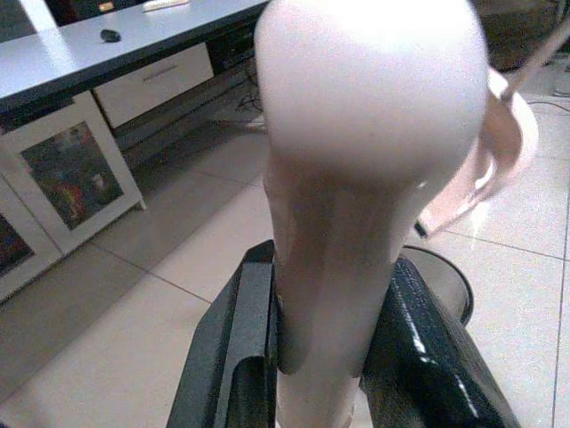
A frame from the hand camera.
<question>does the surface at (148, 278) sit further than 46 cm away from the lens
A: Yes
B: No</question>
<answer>A: Yes</answer>
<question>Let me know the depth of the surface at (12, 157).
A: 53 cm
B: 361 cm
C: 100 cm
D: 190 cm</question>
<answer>C: 100 cm</answer>
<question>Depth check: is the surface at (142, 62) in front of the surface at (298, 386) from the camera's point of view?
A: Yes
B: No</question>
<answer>B: No</answer>
